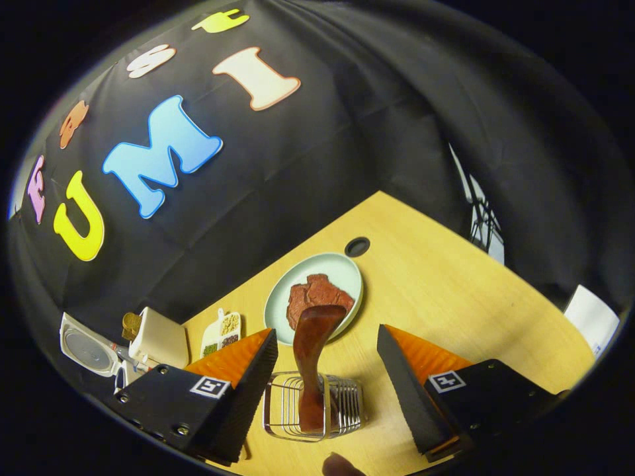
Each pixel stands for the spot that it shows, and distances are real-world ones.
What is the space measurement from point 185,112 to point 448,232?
2.412 feet

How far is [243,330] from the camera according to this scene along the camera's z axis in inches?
15.30

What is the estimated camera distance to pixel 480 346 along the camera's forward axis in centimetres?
15.1

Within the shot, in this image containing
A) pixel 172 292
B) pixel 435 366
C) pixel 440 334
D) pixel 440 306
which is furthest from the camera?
pixel 172 292

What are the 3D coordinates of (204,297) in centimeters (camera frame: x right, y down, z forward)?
(-38.3, 22.6, 61.7)

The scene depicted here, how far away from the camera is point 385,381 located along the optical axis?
0.19 m

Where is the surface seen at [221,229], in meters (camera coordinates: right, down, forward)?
(-0.277, -0.030, 0.565)

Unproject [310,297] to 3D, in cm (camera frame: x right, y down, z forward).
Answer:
(-1.2, 10.9, 32.8)

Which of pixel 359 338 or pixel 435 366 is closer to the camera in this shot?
pixel 435 366

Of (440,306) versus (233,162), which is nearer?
(440,306)

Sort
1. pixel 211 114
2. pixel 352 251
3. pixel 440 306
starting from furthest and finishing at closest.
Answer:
pixel 211 114, pixel 352 251, pixel 440 306

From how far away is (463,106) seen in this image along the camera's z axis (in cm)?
29.6

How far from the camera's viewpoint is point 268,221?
23.06 inches

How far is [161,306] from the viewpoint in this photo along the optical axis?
583 millimetres

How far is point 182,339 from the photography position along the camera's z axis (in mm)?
451

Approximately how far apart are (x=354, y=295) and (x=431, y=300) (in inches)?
4.53

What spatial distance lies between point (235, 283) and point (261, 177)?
0.38 metres

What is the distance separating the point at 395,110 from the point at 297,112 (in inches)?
10.76

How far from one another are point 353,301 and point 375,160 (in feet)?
1.49

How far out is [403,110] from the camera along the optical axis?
458mm

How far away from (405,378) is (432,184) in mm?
596

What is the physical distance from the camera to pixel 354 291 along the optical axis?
1.005 ft

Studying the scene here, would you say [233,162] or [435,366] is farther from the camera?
[233,162]
